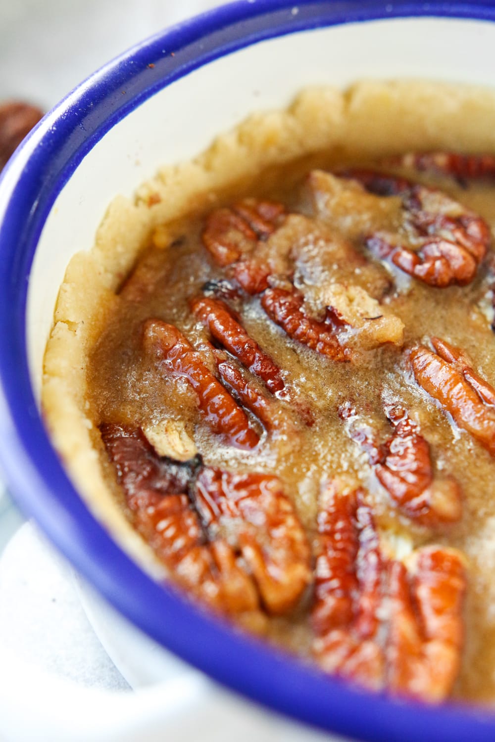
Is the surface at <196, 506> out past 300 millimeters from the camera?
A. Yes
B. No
B.
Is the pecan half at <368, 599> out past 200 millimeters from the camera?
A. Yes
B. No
B.
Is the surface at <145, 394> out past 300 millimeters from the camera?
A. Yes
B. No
B.
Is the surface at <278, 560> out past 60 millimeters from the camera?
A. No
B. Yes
B.
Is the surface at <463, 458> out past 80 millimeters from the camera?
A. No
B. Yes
B.
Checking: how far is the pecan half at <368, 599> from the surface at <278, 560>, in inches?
0.5 inches
